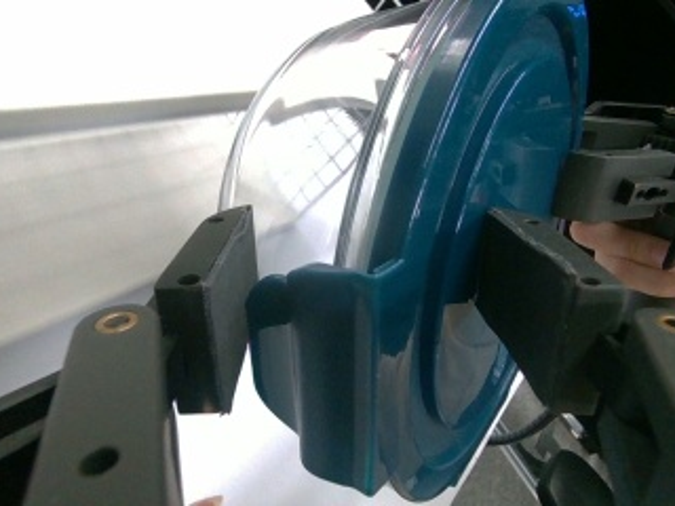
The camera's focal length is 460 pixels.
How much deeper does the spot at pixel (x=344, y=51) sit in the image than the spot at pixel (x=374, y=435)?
4.0 centimetres
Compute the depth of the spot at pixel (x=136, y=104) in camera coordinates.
40.9 centimetres
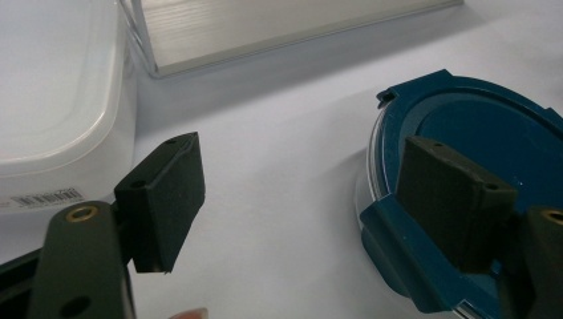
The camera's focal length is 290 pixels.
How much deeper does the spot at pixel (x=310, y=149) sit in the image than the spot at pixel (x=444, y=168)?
13.1 centimetres
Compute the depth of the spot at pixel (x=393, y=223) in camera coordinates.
12.8 centimetres
